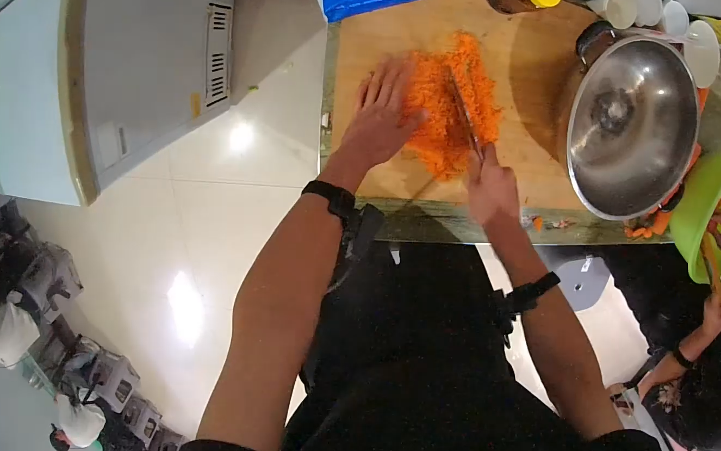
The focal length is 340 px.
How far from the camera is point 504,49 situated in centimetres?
45.9

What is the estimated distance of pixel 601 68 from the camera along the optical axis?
17.63 inches

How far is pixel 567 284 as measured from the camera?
3.642ft

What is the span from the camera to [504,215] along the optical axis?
0.450 m

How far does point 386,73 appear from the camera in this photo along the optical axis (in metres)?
0.481

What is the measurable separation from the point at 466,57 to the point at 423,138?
149 mm

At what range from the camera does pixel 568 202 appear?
0.611 m

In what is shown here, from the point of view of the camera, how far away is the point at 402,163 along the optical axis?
0.555 meters

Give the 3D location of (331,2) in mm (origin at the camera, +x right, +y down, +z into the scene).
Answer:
(-52, -306, 391)

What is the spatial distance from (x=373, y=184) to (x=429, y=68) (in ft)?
0.739

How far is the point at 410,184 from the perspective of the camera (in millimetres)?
584

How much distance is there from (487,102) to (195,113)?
0.935m

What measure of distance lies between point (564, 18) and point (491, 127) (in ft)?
0.810

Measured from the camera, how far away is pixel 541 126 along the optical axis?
523 mm

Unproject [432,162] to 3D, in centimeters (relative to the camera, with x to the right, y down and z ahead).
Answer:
(12.0, -10.5, 54.3)

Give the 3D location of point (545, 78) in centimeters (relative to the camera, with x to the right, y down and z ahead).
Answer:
(31.6, -25.4, 47.4)
